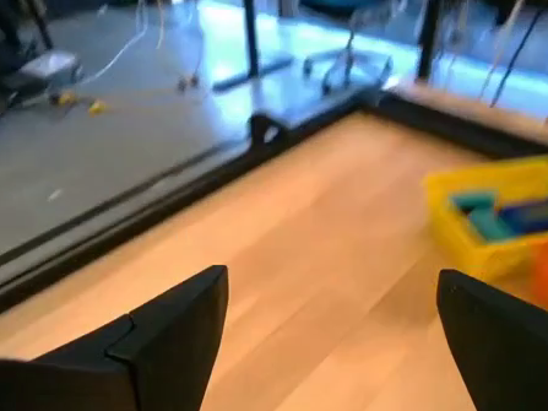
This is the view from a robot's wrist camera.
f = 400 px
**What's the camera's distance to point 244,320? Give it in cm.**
Its depth is about 34.3 centimeters.

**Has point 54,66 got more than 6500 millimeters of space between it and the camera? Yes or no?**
no

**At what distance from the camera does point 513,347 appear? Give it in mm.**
71 millimeters, roughly.

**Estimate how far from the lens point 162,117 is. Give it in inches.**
101.0 inches.

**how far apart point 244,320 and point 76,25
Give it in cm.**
I get 479.4 centimeters.

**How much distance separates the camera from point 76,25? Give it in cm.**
Point 76,25 sits about 422.7 centimeters away.

